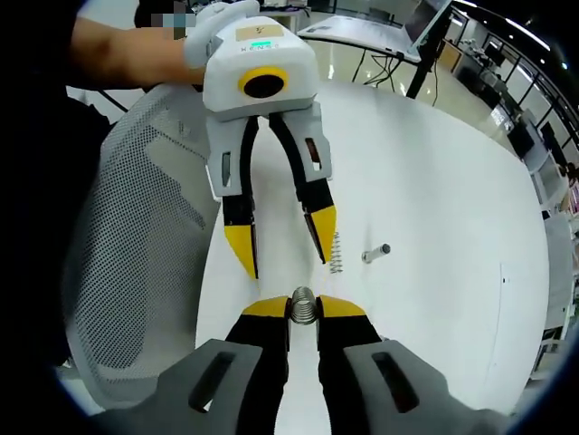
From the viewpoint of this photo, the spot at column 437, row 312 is 8 inches away.
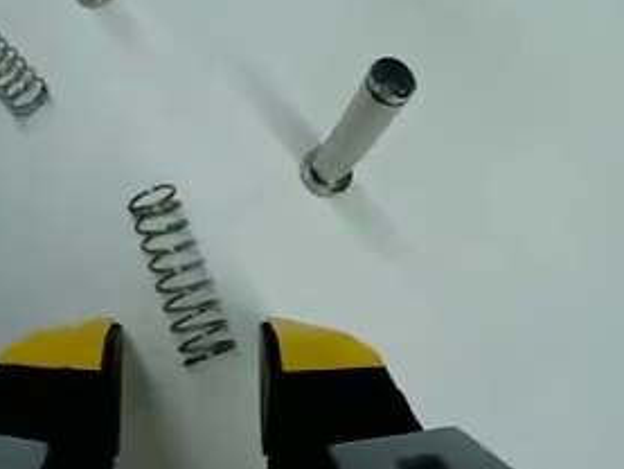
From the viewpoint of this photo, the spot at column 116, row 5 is 6 inches away.
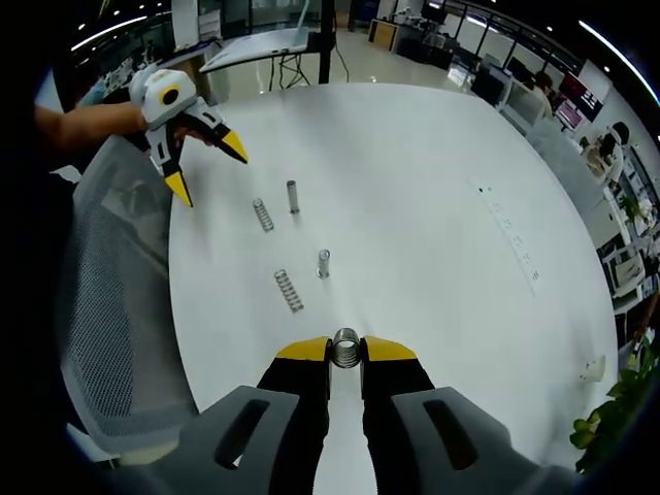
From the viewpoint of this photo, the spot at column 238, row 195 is 13 inches away.
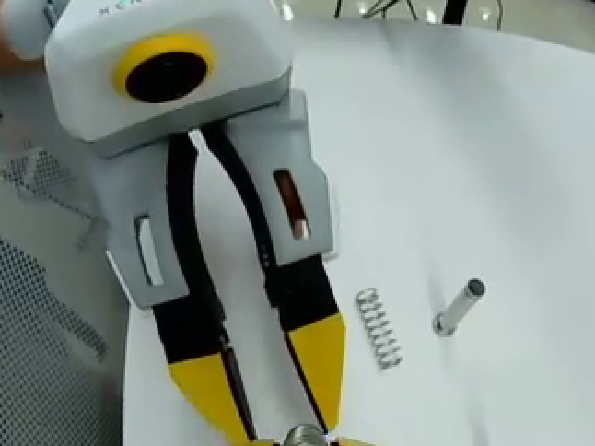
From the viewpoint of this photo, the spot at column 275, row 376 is 9 inches away.
